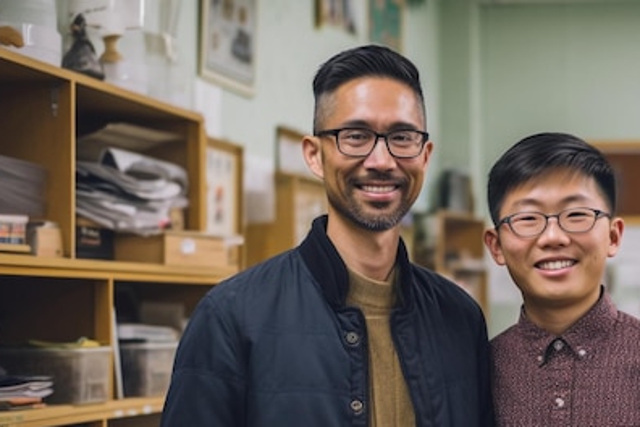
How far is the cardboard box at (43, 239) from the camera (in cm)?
217.4
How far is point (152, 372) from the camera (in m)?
2.53
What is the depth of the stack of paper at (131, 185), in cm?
253.7
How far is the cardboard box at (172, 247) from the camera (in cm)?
254.9
